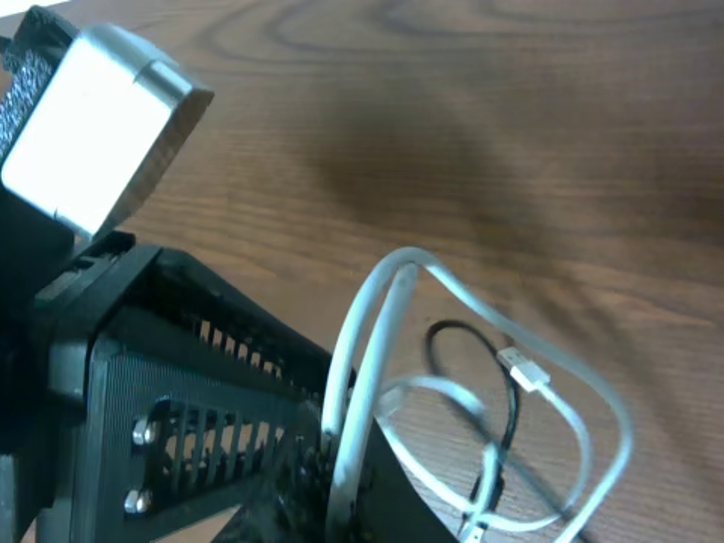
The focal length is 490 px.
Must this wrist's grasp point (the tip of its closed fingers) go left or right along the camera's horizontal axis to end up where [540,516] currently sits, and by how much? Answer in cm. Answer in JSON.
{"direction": "right", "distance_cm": 11.2}

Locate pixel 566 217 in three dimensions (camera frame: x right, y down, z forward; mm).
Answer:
(133, -35, 334)

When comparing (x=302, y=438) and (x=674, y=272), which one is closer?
(x=302, y=438)

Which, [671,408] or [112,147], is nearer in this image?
[112,147]

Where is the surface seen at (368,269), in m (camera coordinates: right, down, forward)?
(0.004, -0.002, 0.371)

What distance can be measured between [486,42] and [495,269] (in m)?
0.18

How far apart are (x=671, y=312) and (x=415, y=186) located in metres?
0.18

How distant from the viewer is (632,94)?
0.34 m

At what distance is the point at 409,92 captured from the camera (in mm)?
400

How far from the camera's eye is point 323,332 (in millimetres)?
369

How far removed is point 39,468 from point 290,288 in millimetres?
288

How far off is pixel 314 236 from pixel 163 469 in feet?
0.92

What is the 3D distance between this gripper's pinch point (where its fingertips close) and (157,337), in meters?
0.05

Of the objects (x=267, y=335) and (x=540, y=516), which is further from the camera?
(x=540, y=516)

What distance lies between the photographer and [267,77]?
0.46m

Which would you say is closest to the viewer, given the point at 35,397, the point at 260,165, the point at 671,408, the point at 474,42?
the point at 35,397

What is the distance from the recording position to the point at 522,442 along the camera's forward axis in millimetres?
307

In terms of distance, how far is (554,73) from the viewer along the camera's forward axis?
1.191ft

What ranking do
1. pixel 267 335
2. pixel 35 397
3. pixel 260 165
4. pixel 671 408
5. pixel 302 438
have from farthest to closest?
pixel 260 165 > pixel 671 408 > pixel 267 335 > pixel 35 397 > pixel 302 438

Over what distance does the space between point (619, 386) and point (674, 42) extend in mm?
230

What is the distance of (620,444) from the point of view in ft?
0.95

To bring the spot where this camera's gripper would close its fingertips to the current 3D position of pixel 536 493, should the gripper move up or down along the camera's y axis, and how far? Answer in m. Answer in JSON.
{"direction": "down", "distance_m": 0.097}

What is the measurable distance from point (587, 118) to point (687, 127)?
2.25 inches

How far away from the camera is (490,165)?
36.1cm

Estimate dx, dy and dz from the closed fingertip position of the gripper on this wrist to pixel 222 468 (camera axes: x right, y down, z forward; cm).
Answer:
(-3.1, 2.1, 4.0)

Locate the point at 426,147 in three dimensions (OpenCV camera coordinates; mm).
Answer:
(48, -96, 382)

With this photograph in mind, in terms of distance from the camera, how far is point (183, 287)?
0.15 meters
